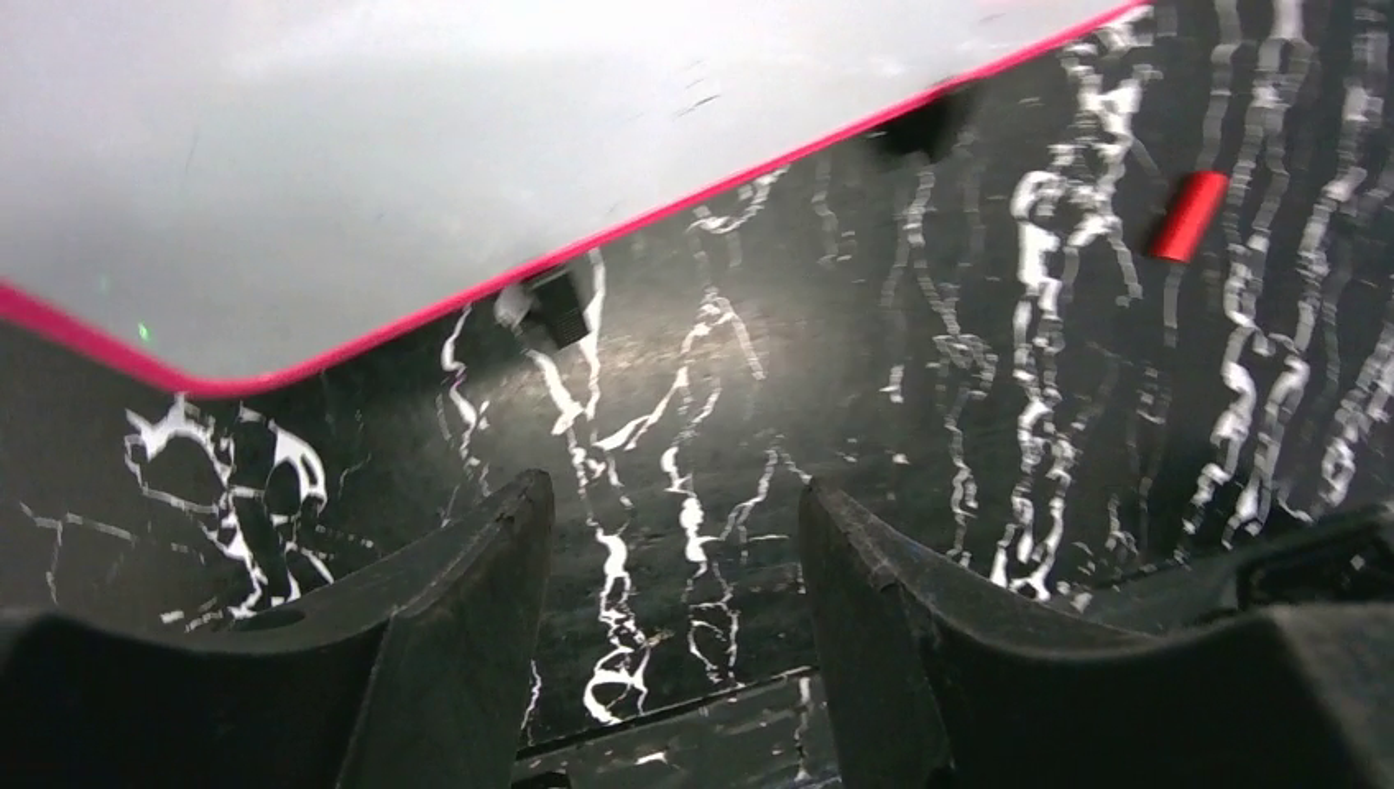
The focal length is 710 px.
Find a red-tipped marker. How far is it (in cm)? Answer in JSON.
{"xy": [1202, 193], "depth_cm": 31.6}
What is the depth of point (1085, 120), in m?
0.291
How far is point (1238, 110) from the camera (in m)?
0.317
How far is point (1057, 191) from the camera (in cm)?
29.6
